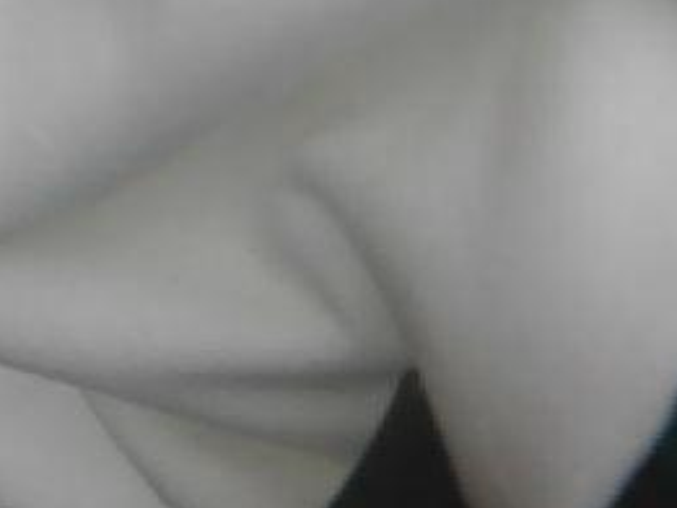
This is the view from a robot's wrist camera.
Question: distance the spot at pixel x=504, y=462 and the spot at pixel x=115, y=330
(Unit: inches)
Answer: 1.7 in

Question: I'd like to know which is nearer the camera: the spot at pixel x=213, y=483 or the spot at pixel x=613, y=410.
Answer: The spot at pixel x=613, y=410

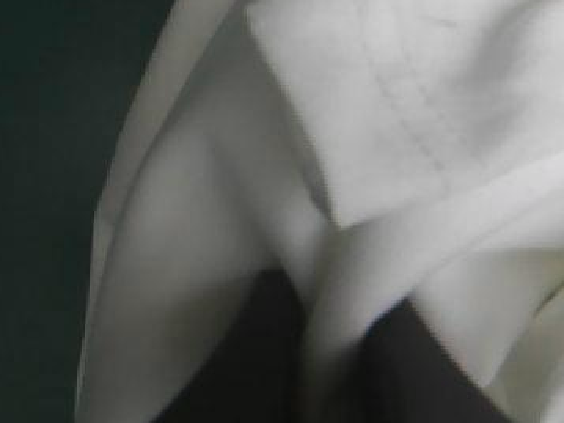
Question: distance the spot at pixel x=341, y=178 and the spot at pixel x=65, y=128
(Unit: inches)
Answer: 3.0 in

Question: I'd like to know which is nearer the camera: the spot at pixel x=5, y=274 or the spot at pixel x=401, y=271.
Answer: The spot at pixel x=401, y=271

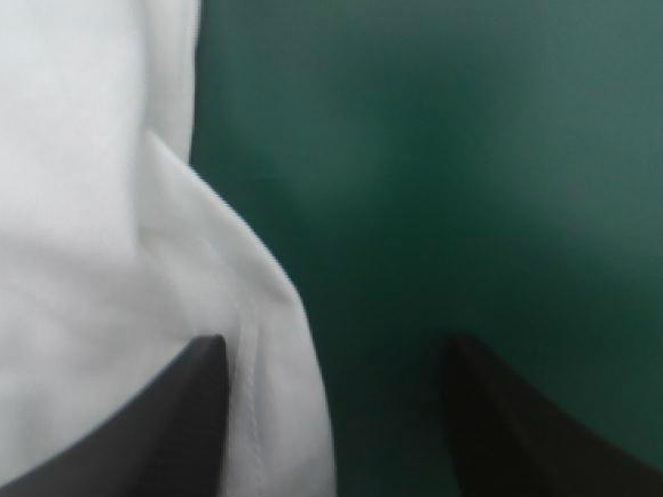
Question: distance the spot at pixel x=634, y=160 and the spot at pixel x=544, y=468
(Unit: inches)
Answer: 2.4 in

Question: I'd like to know which is nearer the camera: the spot at pixel x=544, y=468 or the spot at pixel x=424, y=110.
Answer: The spot at pixel x=544, y=468

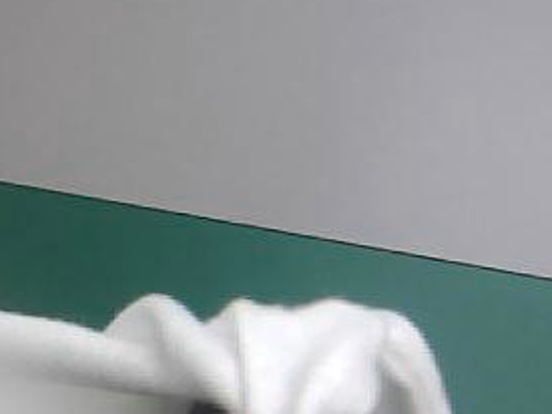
Question: distance the spot at pixel x=544, y=248 and the spot at pixel x=540, y=203
(Unit: inches)
Answer: 1.6 in

